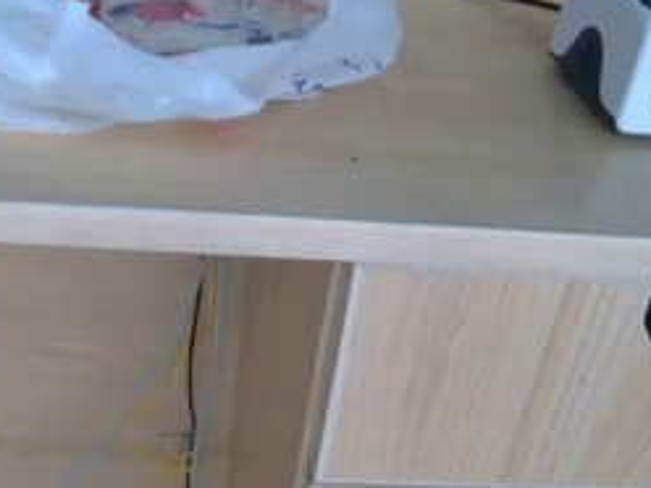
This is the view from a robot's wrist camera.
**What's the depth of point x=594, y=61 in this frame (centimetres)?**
44.3 cm

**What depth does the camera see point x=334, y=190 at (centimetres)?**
34.7 cm

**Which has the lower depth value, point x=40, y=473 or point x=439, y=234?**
point x=439, y=234

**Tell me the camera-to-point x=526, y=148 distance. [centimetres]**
39.6 cm

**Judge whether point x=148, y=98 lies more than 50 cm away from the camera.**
no

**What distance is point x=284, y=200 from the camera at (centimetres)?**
33.8 cm

